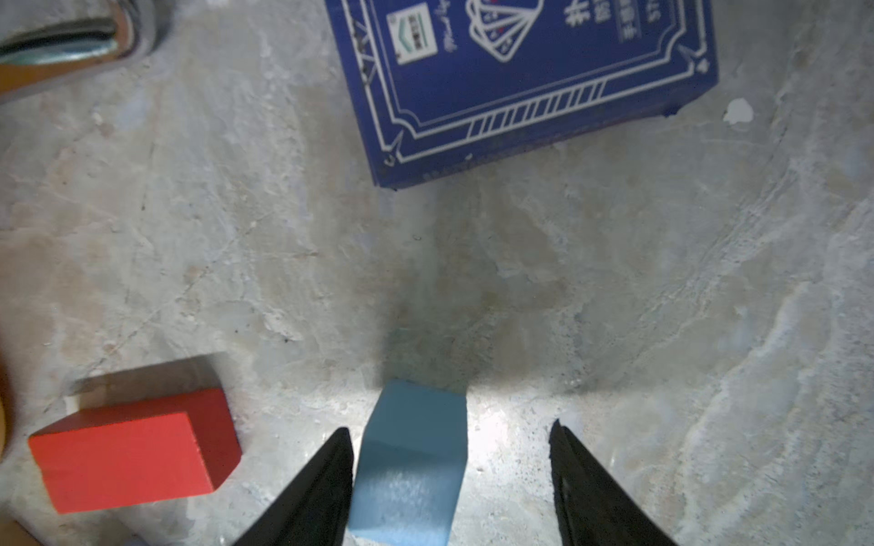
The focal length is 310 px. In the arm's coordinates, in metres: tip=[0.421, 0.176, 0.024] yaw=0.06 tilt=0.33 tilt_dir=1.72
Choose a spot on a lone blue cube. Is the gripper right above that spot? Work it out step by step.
Lone blue cube: pixel (411, 454)
Going straight down, the gripper lands at: (446, 444)
Gap right in the picture ≈ -0.009 m
Gap up in the picture ≈ 0.007 m, after correcting for the viewing angle (in raw pixels, the point is below the landing spot)
Picture right, in the arm's axes = (cos(yaw), sin(yaw)) = (cos(0.06), sin(0.06)) = (0.998, 0.060)
Picture up, in the arm's axes = (-sin(yaw), cos(yaw)) = (-0.060, 0.998)
Move = gap right × picture right + gap up × picture up = -0.009 × (0.998, 0.060) + 0.007 × (-0.060, 0.998) = (-0.009, 0.006) m
New position = tip + move = (0.421, 0.176) + (-0.009, 0.006) = (0.412, 0.182) m
Length of the move = √((-0.009)² + 0.006²) = 0.011 m
Lined up (within 0.02 m)? 0.011 < 0.02, so yes
